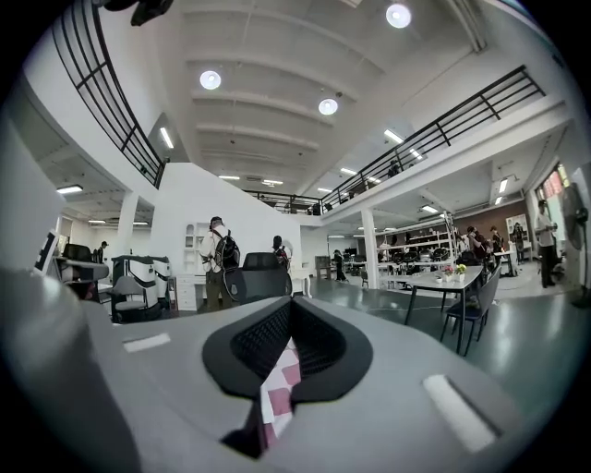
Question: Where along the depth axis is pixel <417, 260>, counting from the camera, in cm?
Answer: 251

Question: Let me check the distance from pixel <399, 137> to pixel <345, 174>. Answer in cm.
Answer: 335

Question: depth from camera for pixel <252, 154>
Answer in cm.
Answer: 655

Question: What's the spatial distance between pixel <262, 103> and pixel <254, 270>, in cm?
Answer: 564

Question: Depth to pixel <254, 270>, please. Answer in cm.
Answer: 129

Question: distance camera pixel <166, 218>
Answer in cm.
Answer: 270

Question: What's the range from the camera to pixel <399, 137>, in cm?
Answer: 423

